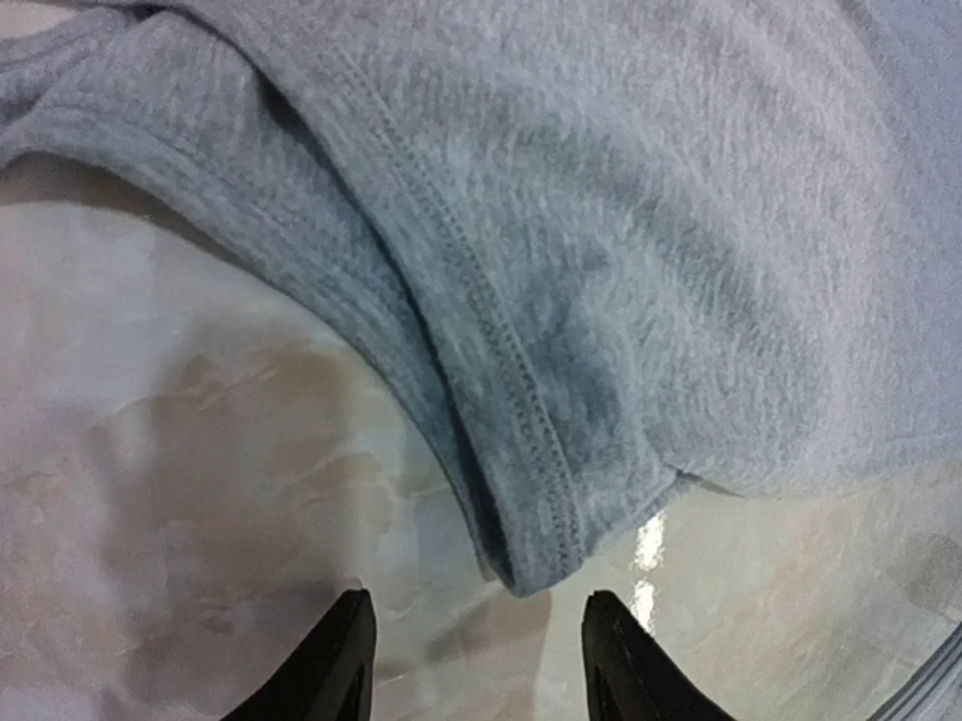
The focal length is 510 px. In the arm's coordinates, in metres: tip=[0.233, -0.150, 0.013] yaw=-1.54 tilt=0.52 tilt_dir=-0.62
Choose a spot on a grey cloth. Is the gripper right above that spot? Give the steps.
Grey cloth: at (636, 244)
Going straight down, the gripper lands at: (460, 589)
Offset right in the picture ≈ 0.041 m
Offset up in the picture ≈ 0.077 m
Picture right, in the arm's axes = (cos(yaw), sin(yaw)) = (cos(-1.54), sin(-1.54)) = (0.031, -1.000)
Picture up, in the arm's axes = (-sin(yaw), cos(yaw)) = (1.000, 0.031)
Move = offset right * picture right + offset up * picture up = 0.041 * (0.031, -1.000) + 0.077 * (1.000, 0.031) = (0.078, -0.039) m
Goal = tip + move = (0.233, -0.150) + (0.078, -0.039) = (0.311, -0.189) m
Length of the move = sqrt(0.078^2 + (-0.039)^2) = 0.087 m
Lined up (within 0.02 m)? 0.087 >= 0.02, so no
